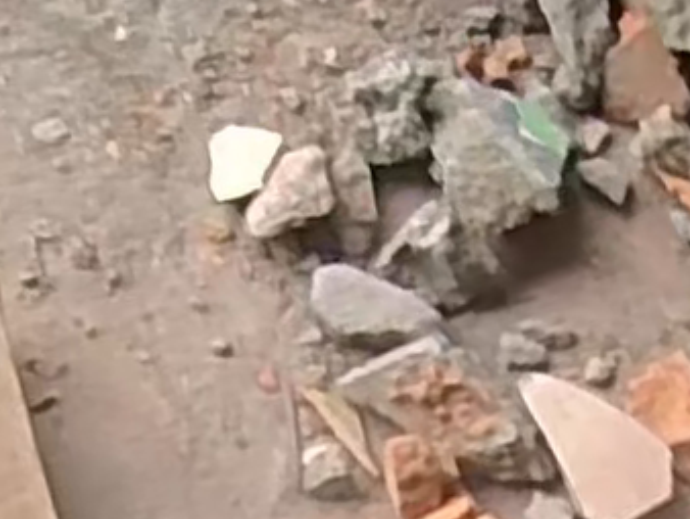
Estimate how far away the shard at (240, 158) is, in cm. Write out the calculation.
Opposite edges: (239, 125), (239, 200)
Actual span: about 3.4 cm
Span in the image = 200 - 125 = 75 px
Focal length: about 1380 px
Depth = focal length * actual span / span in the image = 1380 * 3.4 / 75 = 62.6 cm
